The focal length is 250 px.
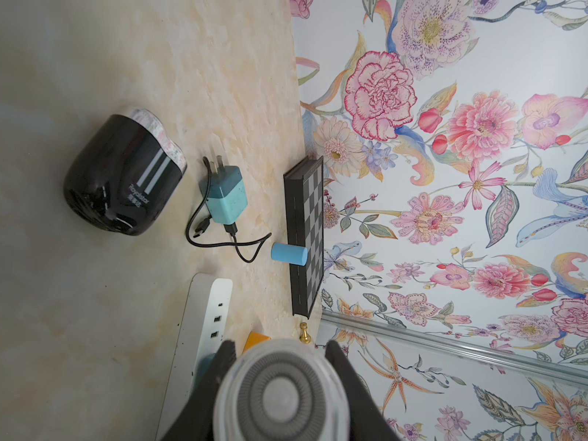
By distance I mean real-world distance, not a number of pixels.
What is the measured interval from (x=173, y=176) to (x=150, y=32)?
0.344 ft

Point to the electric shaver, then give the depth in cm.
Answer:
(281,397), 6.4 cm

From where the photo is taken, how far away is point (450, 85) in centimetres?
44.2

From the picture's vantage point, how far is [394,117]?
0.498 m

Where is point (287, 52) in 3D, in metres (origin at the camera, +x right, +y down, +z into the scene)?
(-0.012, -0.272, 0.422)

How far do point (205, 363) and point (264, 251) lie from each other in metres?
0.191

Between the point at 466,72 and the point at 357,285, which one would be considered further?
the point at 357,285

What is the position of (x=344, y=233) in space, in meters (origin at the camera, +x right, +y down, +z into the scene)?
(0.142, 0.033, 0.726)

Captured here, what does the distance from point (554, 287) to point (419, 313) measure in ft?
1.087

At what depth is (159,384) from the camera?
0.700 feet

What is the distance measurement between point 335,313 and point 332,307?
0.030 metres

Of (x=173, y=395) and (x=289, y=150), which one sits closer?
(x=173, y=395)

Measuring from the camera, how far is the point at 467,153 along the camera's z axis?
0.503 meters

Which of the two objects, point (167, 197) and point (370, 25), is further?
point (370, 25)

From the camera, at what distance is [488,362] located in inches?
33.28

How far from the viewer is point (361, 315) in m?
0.957

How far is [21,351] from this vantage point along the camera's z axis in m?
0.122

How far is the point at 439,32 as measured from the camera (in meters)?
0.403
